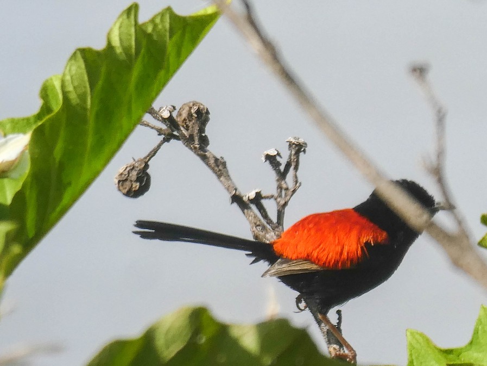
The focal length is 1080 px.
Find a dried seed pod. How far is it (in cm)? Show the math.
Location: (133, 179)
Opposite edges: (124, 194), (144, 160)
Span in pixels = √((144 − 124)² + (194 − 160)²) = 39 px
Physical span ≈ 1.3 cm
Distance = focal length × physical span ÷ span in pixels = 1080 × 1.3 ÷ 39 = 36.0 cm
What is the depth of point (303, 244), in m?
0.468
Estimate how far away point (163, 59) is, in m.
0.273
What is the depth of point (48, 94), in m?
0.281
